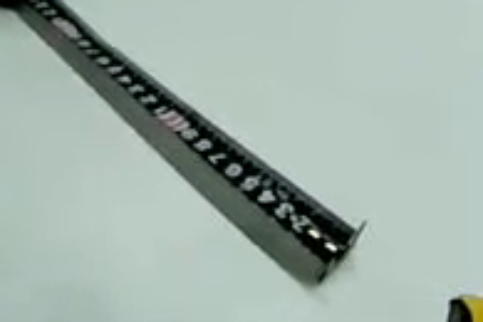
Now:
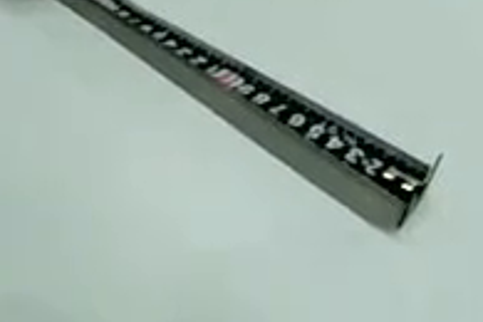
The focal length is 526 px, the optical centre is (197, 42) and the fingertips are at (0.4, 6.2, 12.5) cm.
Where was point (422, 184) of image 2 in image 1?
[345, 247]
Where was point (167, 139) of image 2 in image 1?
[110, 175]
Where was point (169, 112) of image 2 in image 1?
[115, 148]
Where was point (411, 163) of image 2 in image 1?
[337, 224]
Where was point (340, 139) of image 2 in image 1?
[273, 193]
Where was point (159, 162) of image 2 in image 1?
[101, 197]
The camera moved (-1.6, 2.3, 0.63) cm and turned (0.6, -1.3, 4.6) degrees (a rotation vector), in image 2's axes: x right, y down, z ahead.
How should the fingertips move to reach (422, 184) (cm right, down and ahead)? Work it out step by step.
Match in image 1: (345, 247)
Lens distortion: too large to triangulate
Depth ≈ 18.2 cm
Right of the camera ≈ 8.5 cm
Down from the camera ≈ 5.4 cm
Offset = (right, down, depth) - fingertips = (8.5, 5.4, 18.2) - (0.4, 6.2, 12.5) = (8.1, -0.8, 5.7) cm
Is that point where the fingertips would close? no
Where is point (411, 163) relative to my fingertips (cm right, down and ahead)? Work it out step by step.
Match in image 1: (337, 224)
Lens distortion: significant, but it mostly cancels in the depth
Corrected for the turn = (337, 224) rotated by (-0.6, 1.3, -4.6) degrees = (365, 219)
Disparity in y = 219 - 163 = 56 px
Pixels from centre = 219 - 42 = 177 px
Depth = (focal length × move down - pixels from centre × move ahead) / disparity = (526 × 2.3 - 177 × 0.63) / 56 = (1209.8 - 111.51) / 56 = 1098.29 / 56 = 19.6 cm
Right of the camera ≈ 8.6 cm
Down from the camera ≈ 4.9 cm
Offset = (right, down, depth) - fingertips = (8.6, 4.9, 19.6) - (0.4, 6.2, 12.5) = (8.2, -1.3, 7.1) cm
Is that point where the fingertips would close? no
